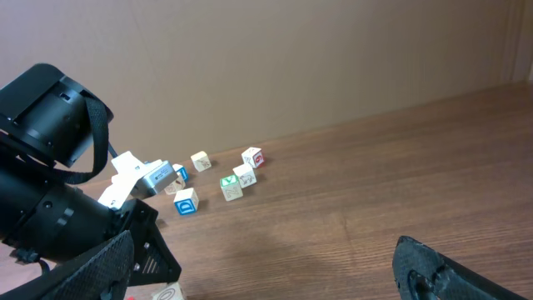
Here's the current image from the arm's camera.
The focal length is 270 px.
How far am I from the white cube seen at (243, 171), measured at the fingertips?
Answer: 38.4 centimetres
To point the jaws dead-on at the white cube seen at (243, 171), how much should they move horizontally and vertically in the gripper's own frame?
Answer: left: 3.8 centimetres, down: 16.2 centimetres
